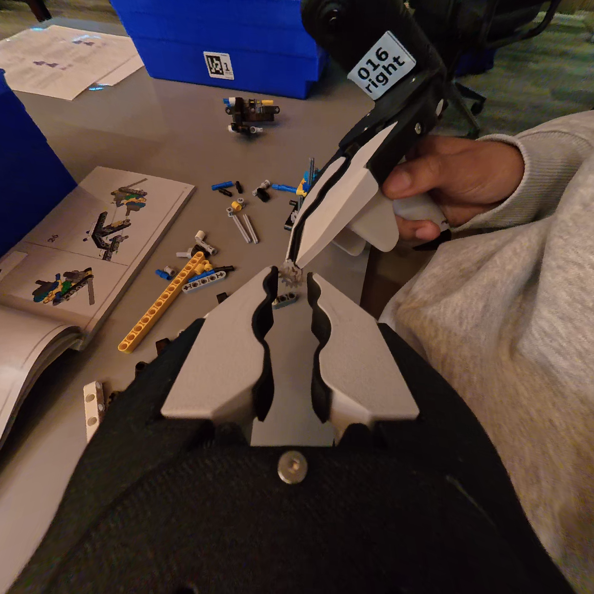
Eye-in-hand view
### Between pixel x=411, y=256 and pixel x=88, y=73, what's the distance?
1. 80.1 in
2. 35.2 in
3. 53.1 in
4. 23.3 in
4

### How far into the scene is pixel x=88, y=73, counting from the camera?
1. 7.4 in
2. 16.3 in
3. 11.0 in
2

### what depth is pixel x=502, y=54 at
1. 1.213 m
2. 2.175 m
2

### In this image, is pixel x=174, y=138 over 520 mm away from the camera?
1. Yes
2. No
2

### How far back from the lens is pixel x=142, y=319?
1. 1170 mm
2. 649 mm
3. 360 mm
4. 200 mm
4

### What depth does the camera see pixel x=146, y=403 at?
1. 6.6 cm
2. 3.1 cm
1

